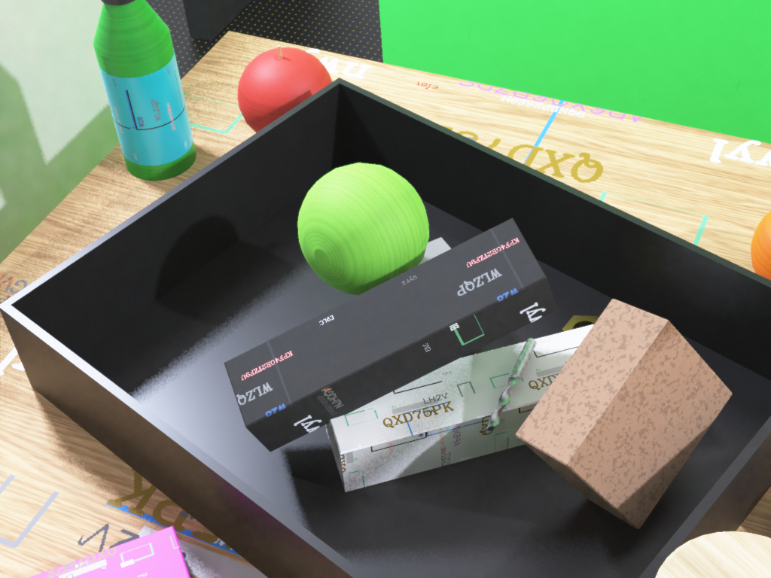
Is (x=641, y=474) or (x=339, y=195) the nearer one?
(x=641, y=474)

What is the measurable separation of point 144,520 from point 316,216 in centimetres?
20.2

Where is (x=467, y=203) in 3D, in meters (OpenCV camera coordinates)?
(0.058, -0.061, 0.819)

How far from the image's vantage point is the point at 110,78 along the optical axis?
2.735ft

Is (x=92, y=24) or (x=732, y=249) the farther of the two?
(x=92, y=24)

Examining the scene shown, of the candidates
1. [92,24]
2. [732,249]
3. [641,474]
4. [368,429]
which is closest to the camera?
[641,474]

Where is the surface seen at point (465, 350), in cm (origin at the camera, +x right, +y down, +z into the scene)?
(4.5, 3.5, 65.6)

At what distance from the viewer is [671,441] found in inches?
24.39

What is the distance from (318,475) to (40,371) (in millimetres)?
186

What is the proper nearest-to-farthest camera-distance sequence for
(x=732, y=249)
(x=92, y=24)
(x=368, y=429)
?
1. (x=368, y=429)
2. (x=732, y=249)
3. (x=92, y=24)

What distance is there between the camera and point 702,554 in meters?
0.501

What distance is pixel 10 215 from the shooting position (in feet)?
3.391

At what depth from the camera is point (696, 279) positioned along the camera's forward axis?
706 mm

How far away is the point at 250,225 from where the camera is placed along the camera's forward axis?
836 mm

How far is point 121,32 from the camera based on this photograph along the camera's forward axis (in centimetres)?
81.0

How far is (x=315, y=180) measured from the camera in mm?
871

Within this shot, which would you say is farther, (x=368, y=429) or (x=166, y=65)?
(x=166, y=65)

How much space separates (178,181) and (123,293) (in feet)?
0.503

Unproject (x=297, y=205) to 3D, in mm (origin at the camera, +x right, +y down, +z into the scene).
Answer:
(-65, -62, 857)

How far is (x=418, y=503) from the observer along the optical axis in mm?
662

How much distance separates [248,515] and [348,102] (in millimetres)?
358

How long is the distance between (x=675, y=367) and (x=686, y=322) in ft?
0.444

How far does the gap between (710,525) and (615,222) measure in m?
0.216
